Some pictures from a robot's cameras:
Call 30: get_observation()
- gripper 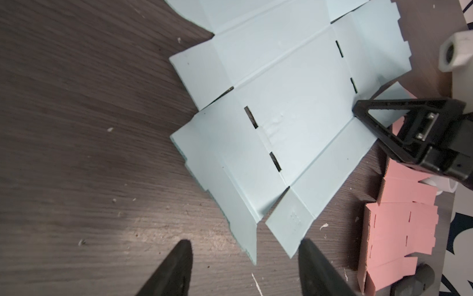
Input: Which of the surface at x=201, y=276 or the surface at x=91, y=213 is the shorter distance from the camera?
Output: the surface at x=91, y=213
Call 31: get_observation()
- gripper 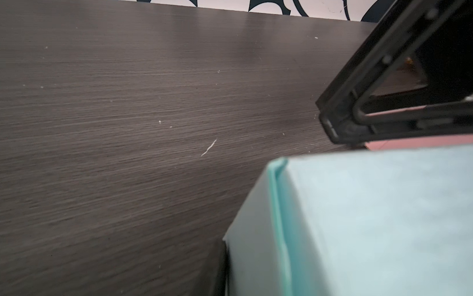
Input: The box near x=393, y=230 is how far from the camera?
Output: 45 millimeters
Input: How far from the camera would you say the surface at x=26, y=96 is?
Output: 187 millimeters
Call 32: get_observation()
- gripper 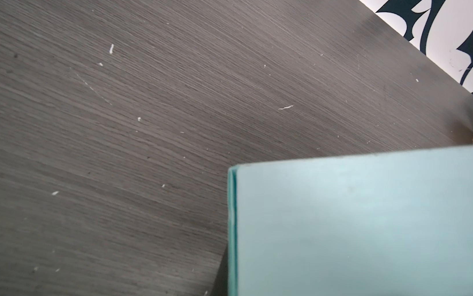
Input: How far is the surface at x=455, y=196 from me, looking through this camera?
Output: 60 millimeters
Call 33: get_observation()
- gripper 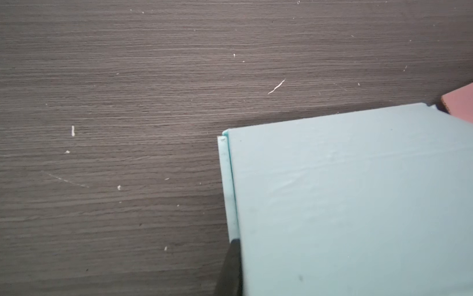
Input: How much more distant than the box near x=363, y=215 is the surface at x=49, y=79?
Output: 106 millimeters
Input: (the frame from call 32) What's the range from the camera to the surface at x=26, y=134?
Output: 141 millimeters
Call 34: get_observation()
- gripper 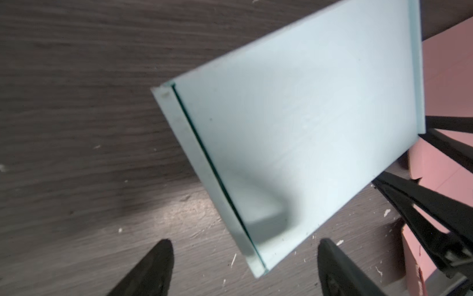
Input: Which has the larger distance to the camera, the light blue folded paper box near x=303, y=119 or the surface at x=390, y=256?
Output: the surface at x=390, y=256
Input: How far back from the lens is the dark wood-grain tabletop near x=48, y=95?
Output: 91 millimeters
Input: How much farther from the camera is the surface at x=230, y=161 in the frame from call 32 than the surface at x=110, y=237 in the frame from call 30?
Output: 59 millimeters
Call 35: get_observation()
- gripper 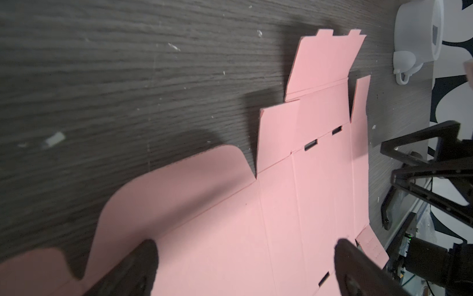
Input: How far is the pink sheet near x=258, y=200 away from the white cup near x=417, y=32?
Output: 319 millimeters
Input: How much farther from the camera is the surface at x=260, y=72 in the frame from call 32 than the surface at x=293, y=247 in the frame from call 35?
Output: 63 millimeters
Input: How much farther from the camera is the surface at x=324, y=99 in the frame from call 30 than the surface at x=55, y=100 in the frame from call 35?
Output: 133 millimeters
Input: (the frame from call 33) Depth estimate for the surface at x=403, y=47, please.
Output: 204 millimeters
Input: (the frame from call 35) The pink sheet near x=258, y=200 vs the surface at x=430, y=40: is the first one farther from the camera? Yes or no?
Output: no
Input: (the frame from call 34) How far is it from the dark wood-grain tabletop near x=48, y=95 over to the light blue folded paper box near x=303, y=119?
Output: 118 millimeters
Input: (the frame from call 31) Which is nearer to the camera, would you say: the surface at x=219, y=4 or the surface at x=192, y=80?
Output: the surface at x=192, y=80
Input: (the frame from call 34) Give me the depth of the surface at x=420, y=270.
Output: 200 millimeters
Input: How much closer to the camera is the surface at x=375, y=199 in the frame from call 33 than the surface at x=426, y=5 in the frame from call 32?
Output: 303 millimeters
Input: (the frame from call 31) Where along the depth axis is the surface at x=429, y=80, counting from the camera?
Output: 106 millimeters
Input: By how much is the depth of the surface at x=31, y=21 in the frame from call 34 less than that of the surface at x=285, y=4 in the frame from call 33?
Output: 144 millimeters
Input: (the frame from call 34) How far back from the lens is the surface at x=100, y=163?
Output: 104 millimeters
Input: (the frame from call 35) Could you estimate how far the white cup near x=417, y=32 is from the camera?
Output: 253 millimeters
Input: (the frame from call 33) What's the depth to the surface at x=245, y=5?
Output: 226 millimeters
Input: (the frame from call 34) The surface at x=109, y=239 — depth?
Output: 114 millimeters
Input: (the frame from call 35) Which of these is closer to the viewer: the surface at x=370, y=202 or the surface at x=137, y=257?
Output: the surface at x=137, y=257
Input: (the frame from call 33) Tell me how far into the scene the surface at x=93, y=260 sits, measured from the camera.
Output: 140 millimeters
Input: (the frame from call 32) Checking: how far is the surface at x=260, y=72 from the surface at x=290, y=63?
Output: 54 millimeters
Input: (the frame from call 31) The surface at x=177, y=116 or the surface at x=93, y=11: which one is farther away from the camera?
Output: the surface at x=93, y=11
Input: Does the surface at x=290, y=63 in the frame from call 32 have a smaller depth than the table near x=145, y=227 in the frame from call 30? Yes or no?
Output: no
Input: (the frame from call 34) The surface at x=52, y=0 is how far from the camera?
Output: 84 millimeters
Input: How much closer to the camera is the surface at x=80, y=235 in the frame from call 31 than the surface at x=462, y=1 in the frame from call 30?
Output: 328 millimeters
